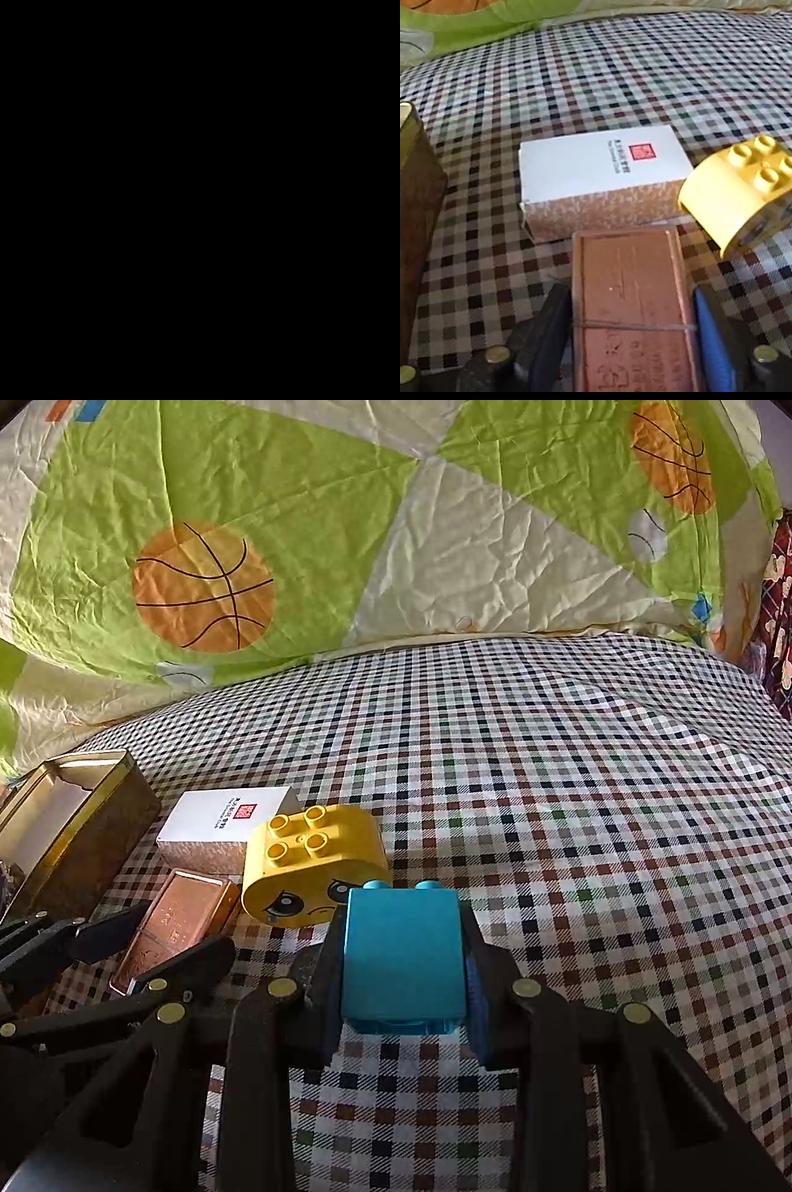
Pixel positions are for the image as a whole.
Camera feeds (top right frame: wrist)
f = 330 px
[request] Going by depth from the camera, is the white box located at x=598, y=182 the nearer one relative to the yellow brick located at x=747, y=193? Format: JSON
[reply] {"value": false}
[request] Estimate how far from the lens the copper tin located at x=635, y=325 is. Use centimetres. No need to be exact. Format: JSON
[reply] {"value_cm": 10}
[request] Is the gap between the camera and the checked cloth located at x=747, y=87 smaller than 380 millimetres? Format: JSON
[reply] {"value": true}
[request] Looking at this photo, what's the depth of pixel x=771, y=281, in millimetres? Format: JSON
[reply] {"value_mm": 123}
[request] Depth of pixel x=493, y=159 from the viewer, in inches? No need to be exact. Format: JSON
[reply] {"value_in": 7}
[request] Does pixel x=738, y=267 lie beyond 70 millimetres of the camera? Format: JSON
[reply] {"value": true}
